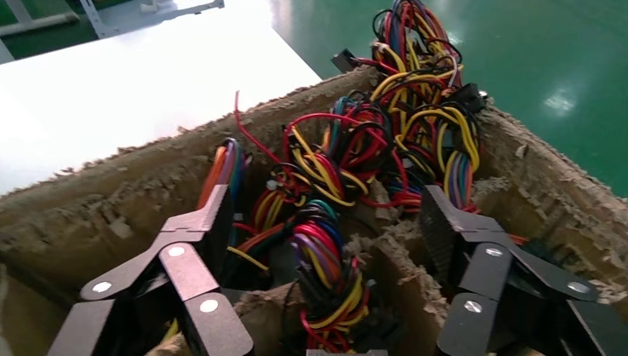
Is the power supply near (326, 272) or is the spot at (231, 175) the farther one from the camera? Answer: The spot at (231, 175).
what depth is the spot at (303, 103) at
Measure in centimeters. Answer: Around 23.3 cm.
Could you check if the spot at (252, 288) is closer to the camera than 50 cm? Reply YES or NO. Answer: YES.
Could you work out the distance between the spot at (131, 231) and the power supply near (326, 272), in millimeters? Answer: Around 128 mm.
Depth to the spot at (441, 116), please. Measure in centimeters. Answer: Around 21.2 cm.
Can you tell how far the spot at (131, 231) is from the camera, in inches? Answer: Around 8.3 in.
